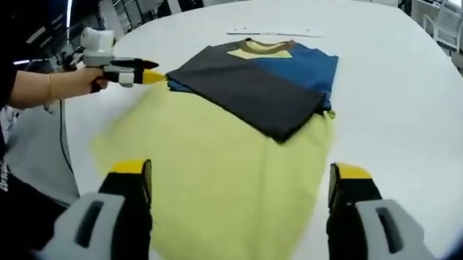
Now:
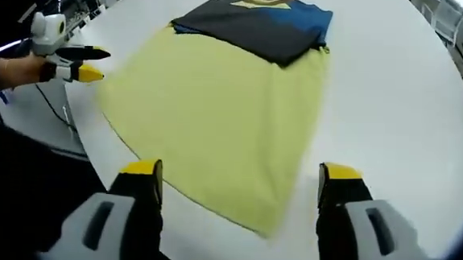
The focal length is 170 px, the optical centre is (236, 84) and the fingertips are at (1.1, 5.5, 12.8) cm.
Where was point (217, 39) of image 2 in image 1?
[211, 102]
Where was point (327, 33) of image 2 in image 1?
[332, 89]
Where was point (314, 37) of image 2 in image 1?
[318, 100]
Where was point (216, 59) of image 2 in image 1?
[208, 131]
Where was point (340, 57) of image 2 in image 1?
[346, 119]
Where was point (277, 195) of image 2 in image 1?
out of view
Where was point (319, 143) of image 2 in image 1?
[314, 231]
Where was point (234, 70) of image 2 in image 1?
[226, 146]
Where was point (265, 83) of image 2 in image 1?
[259, 165]
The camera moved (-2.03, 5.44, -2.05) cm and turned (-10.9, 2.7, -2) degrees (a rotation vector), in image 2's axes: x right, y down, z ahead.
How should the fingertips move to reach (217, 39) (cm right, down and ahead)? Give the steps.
Same point in image 1: (211, 102)
Lens distortion: small
Corrected for the turn = (211, 102) rotated by (10.9, -2.7, 2) degrees = (203, 69)
Shift in y = 69 - 39 = 30 px
Pixels from centre = 69 - 84 = -15 px
Depth = (focal length * move down - pixels from centre * move ahead) / shift = (170 * 5.44 - (-15) * (-2.05)) / 30 = (924.8 - 30.75) / 30 = 894.05 / 30 = 29.8 cm
Right of the camera: about -3.4 cm
Down from the camera: about -8.3 cm
Offset = (right, down, depth) - fingertips = (-3.4, -8.3, 29.8) - (1.1, 5.5, 12.8) = (-4.5, -13.8, 17.0) cm
Between the fingers? no
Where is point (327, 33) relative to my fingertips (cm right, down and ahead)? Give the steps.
Same point in image 1: (332, 89)
Lens distortion: too large to triangulate
Estimated depth: about 25.2 cm
Right of the camera: about 15.5 cm
Down from the camera: about -8.8 cm
Offset = (right, down, depth) - fingertips = (15.5, -8.8, 25.2) - (1.1, 5.5, 12.8) = (14.4, -14.3, 12.4) cm
Between the fingers? no
